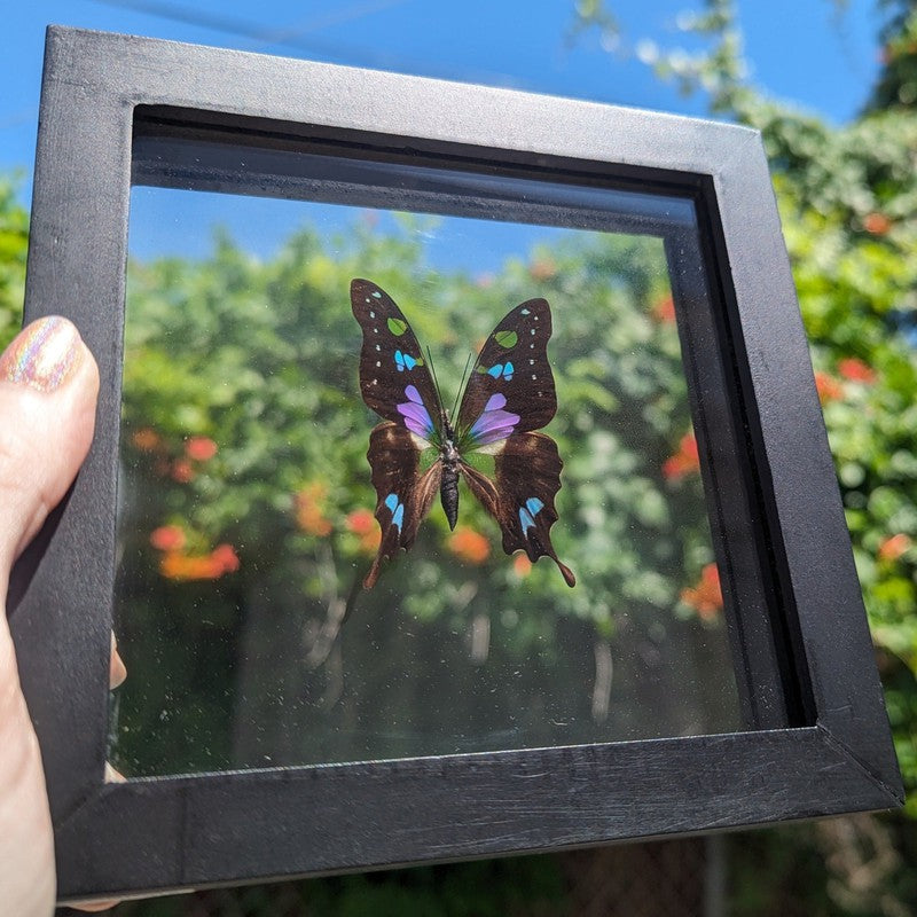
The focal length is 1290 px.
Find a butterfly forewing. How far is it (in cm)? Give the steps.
Position in the image: (393, 365)
Opposite edges: (360, 280), (428, 441)
Apparent span = sqrt((428 - 360)**2 + (441 - 280)**2) = 175 px
Actual span ~ 3.6 cm
Depth = focal length * actual span / apparent span = 1290 * 3.6 / 175 = 26.5 cm
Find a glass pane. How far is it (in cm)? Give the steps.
Position in the image: (308, 498)
Opposite edges: (125, 388), (726, 635)
Apparent span = sqrt((726 - 125)**2 + (635 - 388)**2) = 650 px
Actual span ~ 13.2 cm
Depth = focal length * actual span / apparent span = 1290 * 13.2 / 650 = 26.2 cm
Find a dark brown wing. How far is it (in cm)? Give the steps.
Position in the image: (398, 490)
Opposite edges: (370, 588), (401, 426)
Apparent span = sqrt((401 - 370)**2 + (588 - 426)**2) = 165 px
Actual span ~ 3.4 cm
Depth = focal length * actual span / apparent span = 1290 * 3.4 / 165 = 26.6 cm
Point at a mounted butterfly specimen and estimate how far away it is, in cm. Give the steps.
Position in the image: (475, 426)
Opposite edges: (367, 280), (569, 585)
Apparent span = sqrt((569 - 367)**2 + (585 - 280)**2) = 366 px
Actual span ~ 7.6 cm
Depth = focal length * actual span / apparent span = 1290 * 7.6 / 366 = 26.8 cm
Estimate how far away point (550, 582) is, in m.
0.267
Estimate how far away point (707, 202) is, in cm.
29.6
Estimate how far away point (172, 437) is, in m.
0.254
